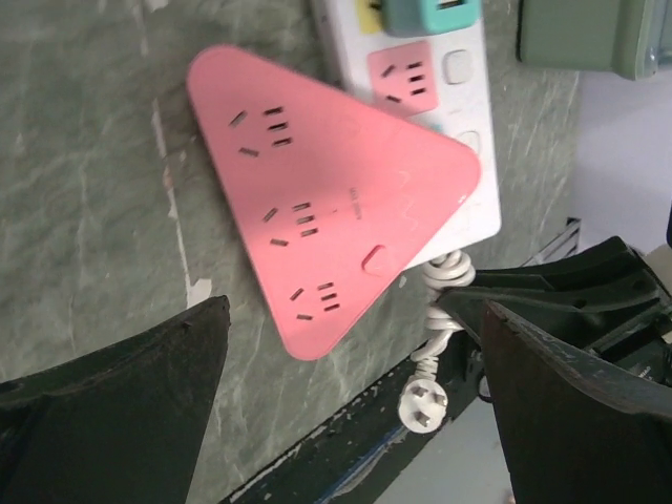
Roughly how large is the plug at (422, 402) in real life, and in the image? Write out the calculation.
Physical span: about 3.3 cm
Edges: (422, 378), (422, 433)
Span in the image = 433 - 378 = 55 px
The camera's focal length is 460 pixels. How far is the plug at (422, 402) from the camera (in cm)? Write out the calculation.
Depth = focal length * physical span / span in the image = 460 * 3.3 / 55 = 27.6 cm
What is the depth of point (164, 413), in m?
0.10
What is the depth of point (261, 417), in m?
0.27
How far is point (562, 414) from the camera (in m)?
0.08
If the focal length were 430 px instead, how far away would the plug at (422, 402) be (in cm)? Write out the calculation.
Depth = focal length * physical span / span in the image = 430 * 3.3 / 55 = 25.8 cm
